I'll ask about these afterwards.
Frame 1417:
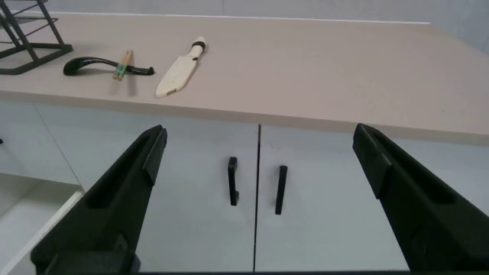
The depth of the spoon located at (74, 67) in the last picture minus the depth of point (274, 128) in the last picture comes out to 77 mm.
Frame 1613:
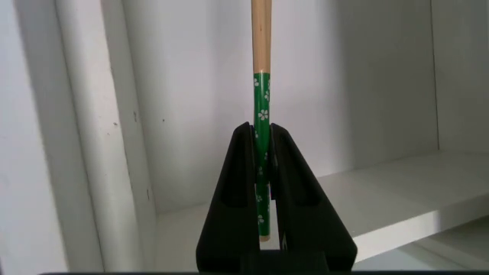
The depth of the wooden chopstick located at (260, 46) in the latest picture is 102 mm.
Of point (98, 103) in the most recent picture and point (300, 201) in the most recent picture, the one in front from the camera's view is point (300, 201) in the most recent picture.
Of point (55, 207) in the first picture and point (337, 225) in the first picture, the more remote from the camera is point (55, 207) in the first picture.
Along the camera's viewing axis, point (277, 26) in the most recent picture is 268 mm out.
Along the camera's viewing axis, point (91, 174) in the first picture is 518 mm out.
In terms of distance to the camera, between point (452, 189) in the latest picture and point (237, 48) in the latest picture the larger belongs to point (237, 48) in the latest picture.
